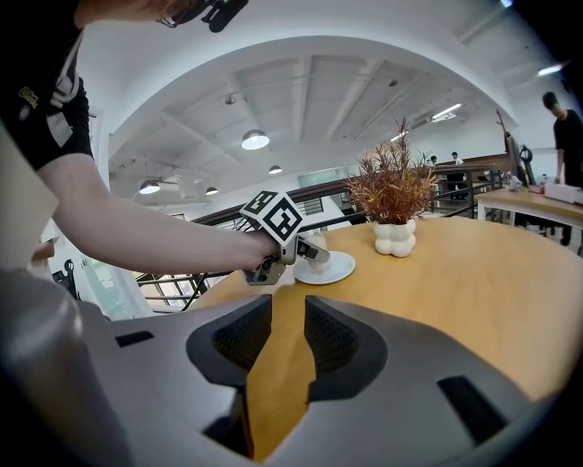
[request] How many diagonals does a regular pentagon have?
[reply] A regular pentagon has five diagonals.
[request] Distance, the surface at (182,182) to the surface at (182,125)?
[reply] 1.72 meters
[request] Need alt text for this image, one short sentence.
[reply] A person's arm reaches across a round wooden table with a cube-shaped marker near the hand, seen between two gripper jaws.
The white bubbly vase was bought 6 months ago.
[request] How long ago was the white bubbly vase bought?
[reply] The vase was bought 6 months ago.
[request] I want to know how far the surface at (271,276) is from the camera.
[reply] 0.25 meters
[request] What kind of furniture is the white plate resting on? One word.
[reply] Table
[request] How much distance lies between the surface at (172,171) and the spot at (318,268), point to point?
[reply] 5.80 meters
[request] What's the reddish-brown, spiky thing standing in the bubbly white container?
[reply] A dried-looking plant
